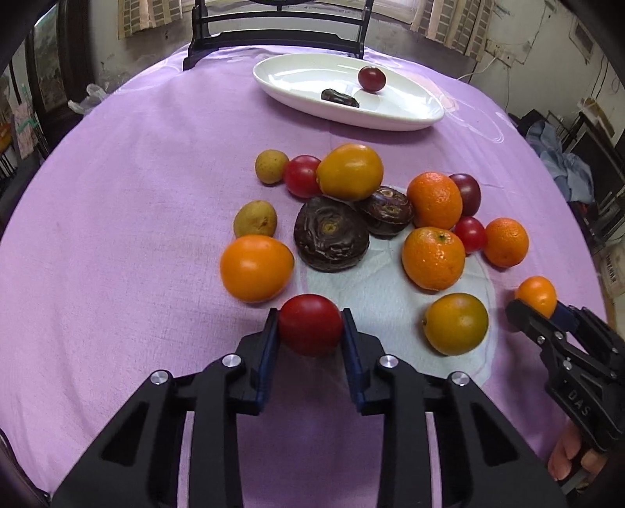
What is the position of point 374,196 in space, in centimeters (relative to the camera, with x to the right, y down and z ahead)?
(4.3, -4.0, 15.1)

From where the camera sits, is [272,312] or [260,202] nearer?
[272,312]

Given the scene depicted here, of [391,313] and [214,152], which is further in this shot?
[214,152]

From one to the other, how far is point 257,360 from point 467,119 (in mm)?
468

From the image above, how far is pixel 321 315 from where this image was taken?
10.4cm

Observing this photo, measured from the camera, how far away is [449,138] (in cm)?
25.7

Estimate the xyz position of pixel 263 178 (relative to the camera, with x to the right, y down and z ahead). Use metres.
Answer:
(-0.033, -0.058, 0.167)

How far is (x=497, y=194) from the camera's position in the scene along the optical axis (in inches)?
8.51

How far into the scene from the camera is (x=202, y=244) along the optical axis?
143 mm

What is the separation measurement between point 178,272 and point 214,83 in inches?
11.73

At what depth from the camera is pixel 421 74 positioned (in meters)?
0.380

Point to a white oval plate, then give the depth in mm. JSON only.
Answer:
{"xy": [390, 117], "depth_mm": 185}

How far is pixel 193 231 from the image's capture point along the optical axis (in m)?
0.147

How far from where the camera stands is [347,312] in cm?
11.4

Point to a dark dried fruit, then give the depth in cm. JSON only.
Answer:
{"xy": [339, 97], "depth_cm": 20.5}

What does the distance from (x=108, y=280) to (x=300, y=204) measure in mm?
150

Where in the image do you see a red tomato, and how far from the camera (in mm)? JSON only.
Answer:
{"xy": [310, 324], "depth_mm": 102}

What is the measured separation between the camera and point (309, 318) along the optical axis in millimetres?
102

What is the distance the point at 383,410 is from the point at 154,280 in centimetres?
14.2

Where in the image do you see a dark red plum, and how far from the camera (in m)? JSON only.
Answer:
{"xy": [372, 77], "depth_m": 0.259}

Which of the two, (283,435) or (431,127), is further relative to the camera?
(431,127)
